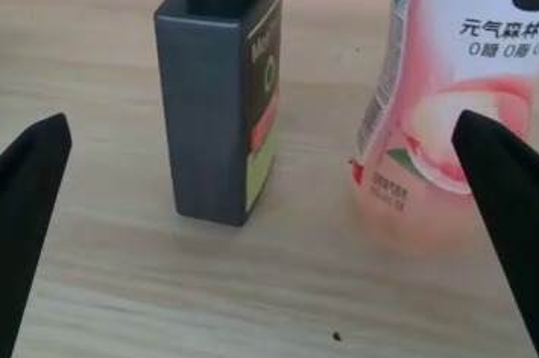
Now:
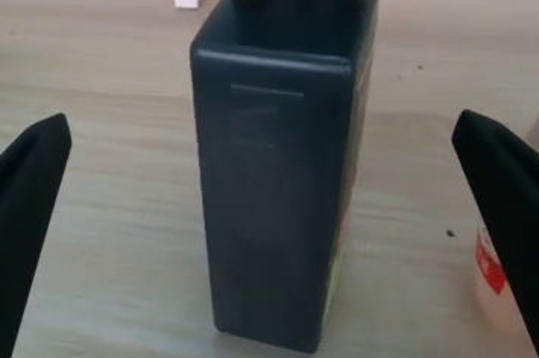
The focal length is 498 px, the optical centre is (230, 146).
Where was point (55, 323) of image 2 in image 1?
[69, 211]
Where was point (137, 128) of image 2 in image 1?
[131, 90]
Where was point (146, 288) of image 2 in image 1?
[132, 192]
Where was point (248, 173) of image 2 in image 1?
[189, 91]
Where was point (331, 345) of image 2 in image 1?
[255, 224]
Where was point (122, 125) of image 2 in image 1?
[119, 87]
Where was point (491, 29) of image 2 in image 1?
hidden
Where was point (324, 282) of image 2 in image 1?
[242, 169]
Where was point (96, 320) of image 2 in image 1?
[97, 209]
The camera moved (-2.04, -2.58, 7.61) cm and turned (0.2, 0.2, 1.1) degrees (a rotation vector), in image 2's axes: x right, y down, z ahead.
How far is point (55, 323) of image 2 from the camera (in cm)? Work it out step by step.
Same point in image 1: (69, 211)
Lens distortion: small
Corrected for the turn = (69, 211) rotated by (-0.2, -0.2, -1.1) degrees = (68, 216)
Shift in y = 216 - 323 = -107 px
Pixels from centre = 216 - 146 = 70 px
Depth = (focal length * move down - pixels from centre * move ahead) / shift = (498 * (-2.58) - 70 * 7.61) / (-107) = (-1284.84 - 532.7) / (-107) = -1817.54 / (-107) = 17.0 cm
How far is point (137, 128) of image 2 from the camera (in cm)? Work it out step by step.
Same point in image 1: (131, 90)
Lens distortion: small
Corrected for the turn = (131, 90) rotated by (-0.2, -0.2, -1.1) degrees = (128, 94)
Shift in y = 94 - 128 = -34 px
Pixels from centre = 94 - 146 = -52 px
Depth = (focal length * move down - pixels from centre * move ahead) / shift = (498 * (-2.58) - (-52) * 7.61) / (-34) = (-1284.84 - (-395.72)) / (-34) = -889.12 / (-34) = 26.2 cm
